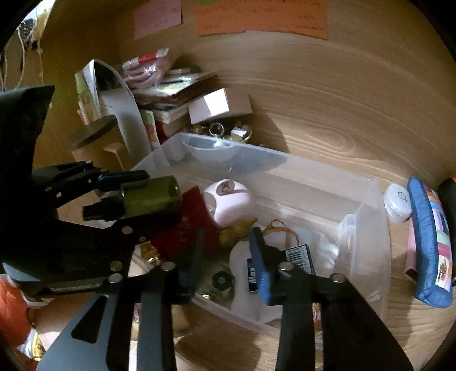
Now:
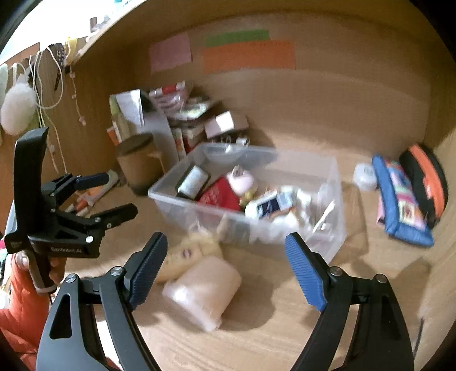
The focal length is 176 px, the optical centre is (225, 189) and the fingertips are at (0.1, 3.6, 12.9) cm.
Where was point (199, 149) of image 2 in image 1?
[177, 139]
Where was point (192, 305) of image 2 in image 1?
out of view
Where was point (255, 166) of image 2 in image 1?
[255, 169]
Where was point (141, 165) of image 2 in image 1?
[95, 163]
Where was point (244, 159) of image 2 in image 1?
[240, 159]
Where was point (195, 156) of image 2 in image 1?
[172, 148]
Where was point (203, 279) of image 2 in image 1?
out of view
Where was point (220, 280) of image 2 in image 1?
out of view
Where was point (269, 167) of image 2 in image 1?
[274, 174]
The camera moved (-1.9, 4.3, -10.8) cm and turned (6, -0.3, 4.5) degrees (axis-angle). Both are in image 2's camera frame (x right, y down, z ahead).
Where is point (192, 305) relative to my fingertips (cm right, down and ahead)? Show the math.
Match in image 1: out of view, so can't triangulate
Depth ≈ 12.5 cm
Right of the camera ≈ -2.8 cm
Down from the camera ≈ 9.9 cm
Offset = (right, down, depth) - fingertips = (-2.8, 9.9, 12.5) - (0.1, 3.6, 12.9) = (-2.9, 6.3, -0.4) cm
Between the fingers? no
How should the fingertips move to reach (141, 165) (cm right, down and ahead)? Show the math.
Match in image 1: (95, 163)
Lens distortion: too large to triangulate
Depth ≈ 30.7 cm
Right of the camera ≈ -16.0 cm
Down from the camera ≈ -4.6 cm
Offset = (right, down, depth) - fingertips = (-16.0, -4.6, 30.7) - (0.1, 3.6, 12.9) = (-16.1, -8.2, 17.8) cm
Between the fingers? no
